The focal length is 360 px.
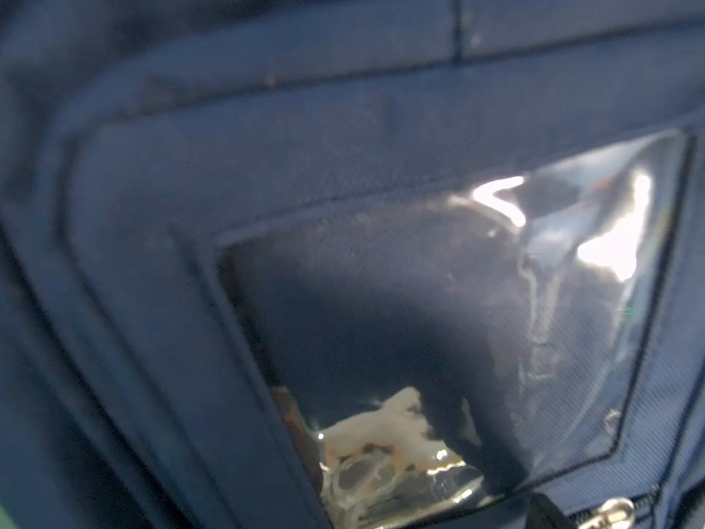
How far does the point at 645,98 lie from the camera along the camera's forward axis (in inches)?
2.12

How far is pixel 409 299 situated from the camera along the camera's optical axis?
76 millimetres

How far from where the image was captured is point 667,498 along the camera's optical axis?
10.6 cm

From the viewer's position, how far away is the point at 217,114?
5.4 cm

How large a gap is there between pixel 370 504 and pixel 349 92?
0.308 ft

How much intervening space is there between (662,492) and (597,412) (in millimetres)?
47

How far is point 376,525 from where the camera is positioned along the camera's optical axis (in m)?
0.096

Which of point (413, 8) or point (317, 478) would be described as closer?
point (413, 8)

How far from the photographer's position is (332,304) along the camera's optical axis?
7.5 cm

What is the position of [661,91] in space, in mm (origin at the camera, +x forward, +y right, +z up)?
(53, 49, 26)

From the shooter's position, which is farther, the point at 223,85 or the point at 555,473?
the point at 555,473

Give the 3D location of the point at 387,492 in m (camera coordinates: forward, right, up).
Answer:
(0.094, 0.010, -0.058)

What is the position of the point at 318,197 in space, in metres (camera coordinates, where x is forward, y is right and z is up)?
(0.060, -0.005, 0.010)

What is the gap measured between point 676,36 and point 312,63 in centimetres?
5.4

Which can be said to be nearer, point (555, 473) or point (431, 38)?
point (431, 38)

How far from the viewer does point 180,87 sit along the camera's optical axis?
0.177 feet

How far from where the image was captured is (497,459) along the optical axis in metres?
0.095

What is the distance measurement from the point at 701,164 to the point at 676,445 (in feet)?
0.287

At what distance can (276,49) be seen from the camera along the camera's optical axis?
52 millimetres

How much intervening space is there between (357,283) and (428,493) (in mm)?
64

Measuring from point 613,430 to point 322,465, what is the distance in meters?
0.084
